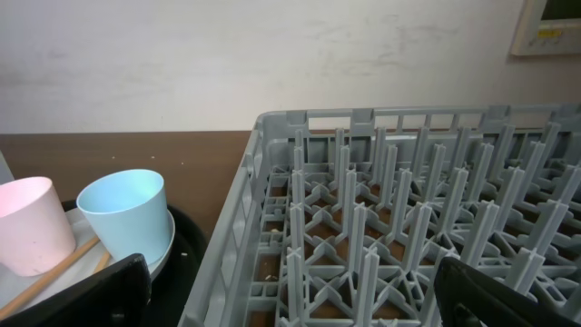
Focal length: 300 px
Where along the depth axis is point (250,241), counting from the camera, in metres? It's roughly 0.283 metres from the lens.
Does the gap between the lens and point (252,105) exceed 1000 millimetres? No.
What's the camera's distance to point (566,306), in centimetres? 23.9 centimetres from the camera.
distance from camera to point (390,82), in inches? It's about 22.4 inches away.
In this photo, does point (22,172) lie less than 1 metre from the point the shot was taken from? Yes.
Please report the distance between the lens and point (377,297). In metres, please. 0.256 metres.
